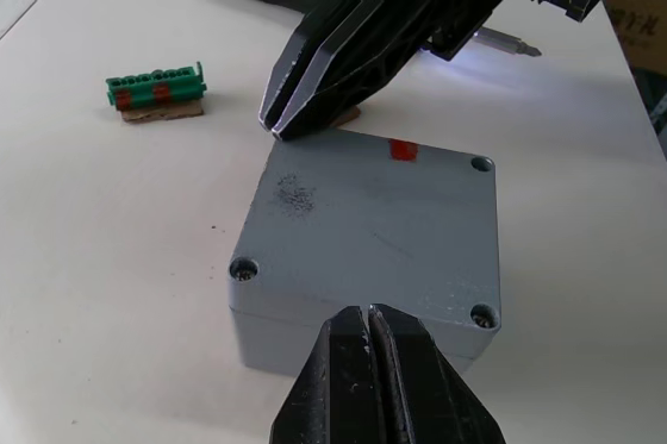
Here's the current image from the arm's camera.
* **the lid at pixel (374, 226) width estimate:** 7.6 cm.
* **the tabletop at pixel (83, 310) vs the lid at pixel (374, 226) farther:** The tabletop.
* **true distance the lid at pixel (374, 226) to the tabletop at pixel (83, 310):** 11.8 cm.
